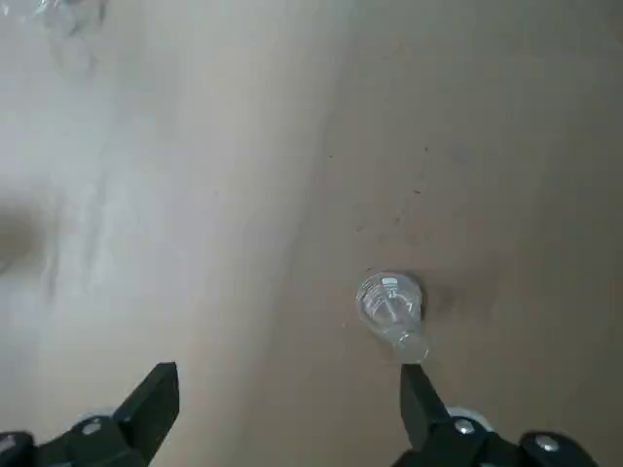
the flask near (390, 302) distance from lens = 50.7 centimeters.
point (321, 253) distance from lens = 50.2 centimeters.
point (183, 146) distance from lens = 48.9 centimeters.
point (356, 220) distance from lens = 49.5 centimeters.
point (315, 333) distance from lens = 51.7 centimeters.
point (364, 338) distance from lens = 51.6 centimeters.
point (596, 365) distance to camera = 51.0 centimeters.
point (173, 89) camera range = 48.0 centimeters.
